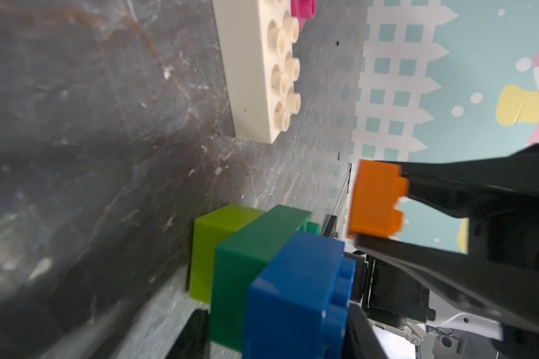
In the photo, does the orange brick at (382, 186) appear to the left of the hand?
No
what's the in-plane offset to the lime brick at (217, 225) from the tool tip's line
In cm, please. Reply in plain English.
Move 2.1cm to the left and 1.8cm up.
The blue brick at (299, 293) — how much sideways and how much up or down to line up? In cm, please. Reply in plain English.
That's 0.8cm to the right and 2.0cm up.
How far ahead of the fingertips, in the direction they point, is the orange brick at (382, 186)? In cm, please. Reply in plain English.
Roughly 6.7cm.
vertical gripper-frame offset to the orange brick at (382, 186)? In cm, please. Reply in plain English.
Looks like 1.1cm up.
